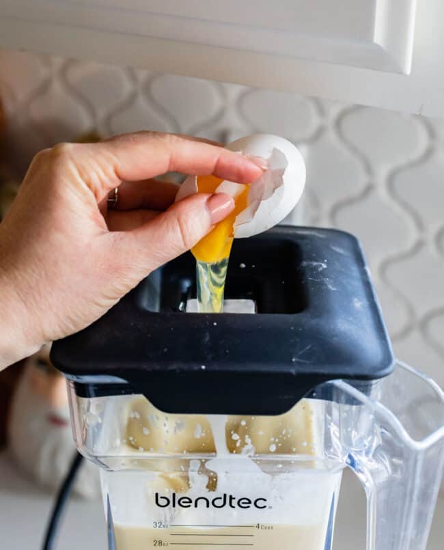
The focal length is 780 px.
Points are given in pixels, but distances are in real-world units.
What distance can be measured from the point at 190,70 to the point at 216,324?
0.58 ft

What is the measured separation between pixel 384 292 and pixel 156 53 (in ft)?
1.10

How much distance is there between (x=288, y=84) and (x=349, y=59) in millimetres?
51

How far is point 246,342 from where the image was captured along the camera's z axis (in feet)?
1.35

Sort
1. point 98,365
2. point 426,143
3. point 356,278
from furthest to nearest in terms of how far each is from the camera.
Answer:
point 426,143
point 356,278
point 98,365

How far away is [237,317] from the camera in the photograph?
0.43 m

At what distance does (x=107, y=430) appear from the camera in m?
0.47

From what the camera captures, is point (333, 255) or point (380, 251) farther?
point (380, 251)

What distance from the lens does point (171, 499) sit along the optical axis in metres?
0.47

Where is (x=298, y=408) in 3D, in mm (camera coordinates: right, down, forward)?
(45, 79, 459)

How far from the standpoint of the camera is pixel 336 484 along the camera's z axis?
484 mm

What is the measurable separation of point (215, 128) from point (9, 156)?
8.8 inches

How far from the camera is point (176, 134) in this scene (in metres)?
0.47

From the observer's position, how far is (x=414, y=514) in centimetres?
45

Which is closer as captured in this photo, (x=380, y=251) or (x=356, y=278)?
(x=356, y=278)

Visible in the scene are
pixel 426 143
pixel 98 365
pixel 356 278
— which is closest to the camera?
pixel 98 365

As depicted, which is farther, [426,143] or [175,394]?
[426,143]

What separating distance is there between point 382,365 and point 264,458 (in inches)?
3.9

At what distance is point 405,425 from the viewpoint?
1.54ft

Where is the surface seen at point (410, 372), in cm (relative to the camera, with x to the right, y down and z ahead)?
(12, 6, 49)

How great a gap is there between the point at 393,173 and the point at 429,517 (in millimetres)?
314

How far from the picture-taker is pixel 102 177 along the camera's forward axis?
0.45m

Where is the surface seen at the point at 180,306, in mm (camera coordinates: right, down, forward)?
(-26, 20, 495)
